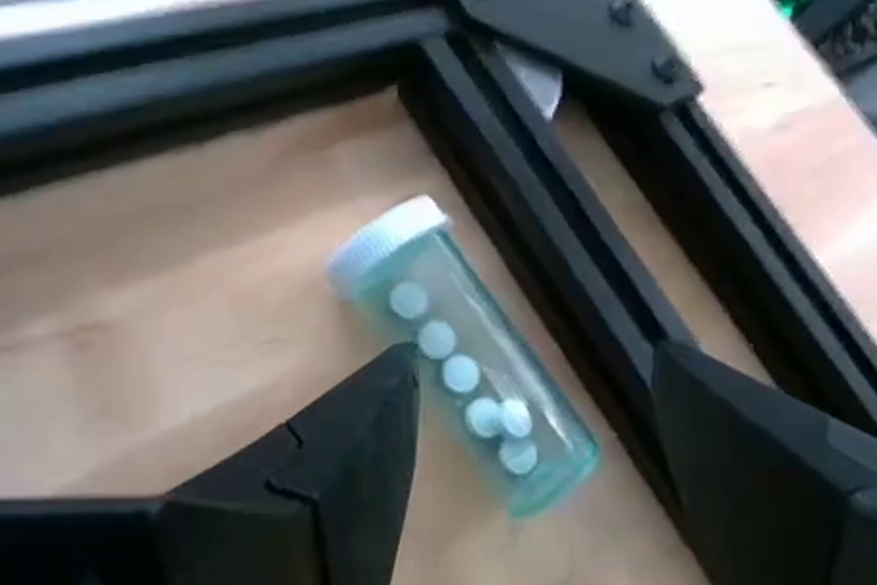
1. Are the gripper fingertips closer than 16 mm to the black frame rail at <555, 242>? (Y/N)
N
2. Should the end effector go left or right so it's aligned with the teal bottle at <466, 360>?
My answer: left.
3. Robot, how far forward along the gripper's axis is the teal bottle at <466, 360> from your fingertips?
16 mm.
